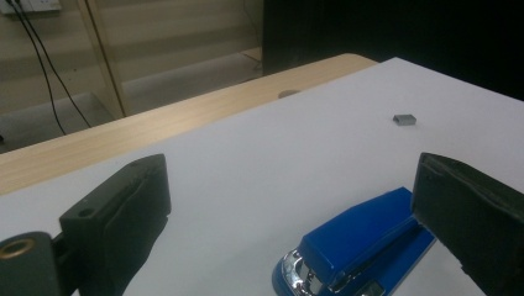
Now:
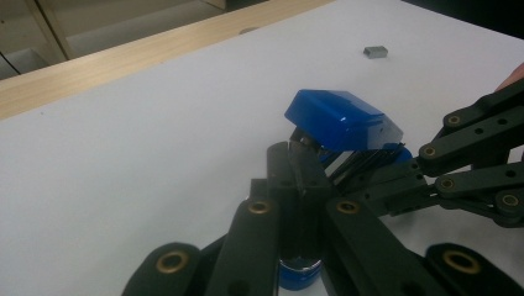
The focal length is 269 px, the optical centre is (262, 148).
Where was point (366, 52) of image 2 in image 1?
[395, 119]
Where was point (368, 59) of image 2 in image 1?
[398, 126]
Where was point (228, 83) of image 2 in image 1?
[268, 144]
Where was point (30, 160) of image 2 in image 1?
hidden
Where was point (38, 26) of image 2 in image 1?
[101, 73]
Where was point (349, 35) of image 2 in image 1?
[379, 102]
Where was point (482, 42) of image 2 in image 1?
[513, 113]
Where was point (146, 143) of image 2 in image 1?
[196, 196]
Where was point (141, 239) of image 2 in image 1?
[190, 286]
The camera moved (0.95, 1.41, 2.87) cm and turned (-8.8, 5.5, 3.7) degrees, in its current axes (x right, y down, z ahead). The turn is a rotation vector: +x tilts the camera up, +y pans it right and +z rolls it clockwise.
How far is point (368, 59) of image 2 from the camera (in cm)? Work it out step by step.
Same point in image 1: (398, 126)
Lens distortion: small
With the camera's turn undone = (398, 126) rotated by (8.8, -5.5, -3.7) degrees = (367, 78)
Parallax in y = 78 - 59 = 19 px
Pixels from centre = 78 - 148 = -70 px
Depth = (focal length * move down - pixels from centre * move ahead) / parallax = (269 * 1.41 - (-70) * 2.87) / 19 = (379.29 - (-200.9)) / 19 = 580.19 / 19 = 30.5 cm
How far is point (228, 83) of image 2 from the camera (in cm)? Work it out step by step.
Same point in image 1: (268, 144)
Lens distortion: small
With the camera's turn undone = (268, 144) rotated by (8.8, -5.5, -3.7) degrees = (240, 103)
Parallax in y = 103 - 83 = 20 px
Pixels from centre = 103 - 148 = -45 px
Depth = (focal length * move down - pixels from centre * move ahead) / parallax = (269 * 1.41 - (-45) * 2.87) / 20 = (379.29 - (-129.15)) / 20 = 508.44 / 20 = 25.4 cm
